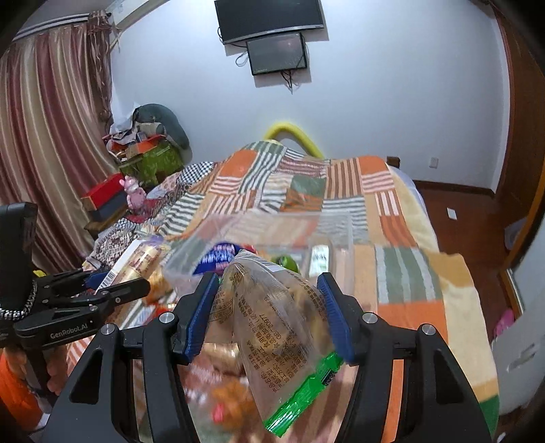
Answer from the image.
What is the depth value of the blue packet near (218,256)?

0.31 m

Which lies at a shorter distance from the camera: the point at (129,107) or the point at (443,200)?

the point at (443,200)

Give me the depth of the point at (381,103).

1.15 m

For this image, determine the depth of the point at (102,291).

0.12 m

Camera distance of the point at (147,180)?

1.48 m

